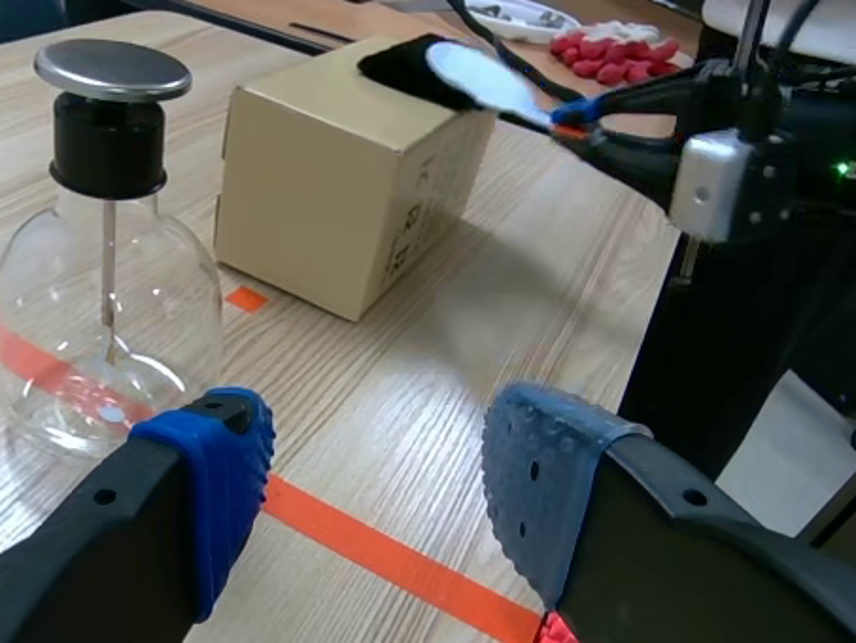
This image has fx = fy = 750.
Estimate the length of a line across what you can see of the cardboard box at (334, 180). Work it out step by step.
Real size ≈ 12.3 cm
Edge pixels: (285, 291), (378, 85)
Apparent size = √((378 − 285)² + (291 − 85)²) = 226 px
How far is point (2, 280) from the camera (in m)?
0.273
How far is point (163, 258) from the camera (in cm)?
27.9
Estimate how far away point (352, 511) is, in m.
0.316
